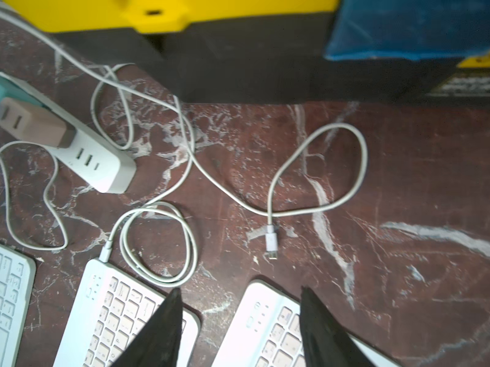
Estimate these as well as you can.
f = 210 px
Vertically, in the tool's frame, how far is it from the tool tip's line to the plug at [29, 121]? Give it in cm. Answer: up 4.9
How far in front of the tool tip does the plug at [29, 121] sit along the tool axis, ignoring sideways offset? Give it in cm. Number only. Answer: 12.6
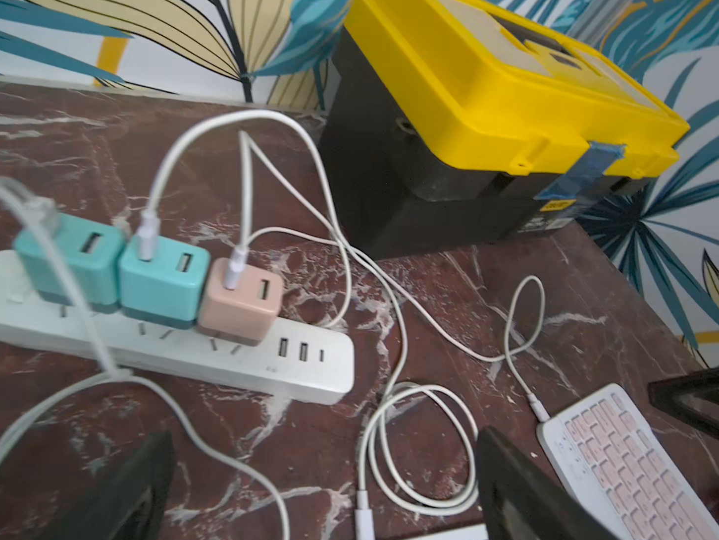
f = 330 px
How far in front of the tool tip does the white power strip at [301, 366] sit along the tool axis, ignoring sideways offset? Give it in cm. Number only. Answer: 9.9
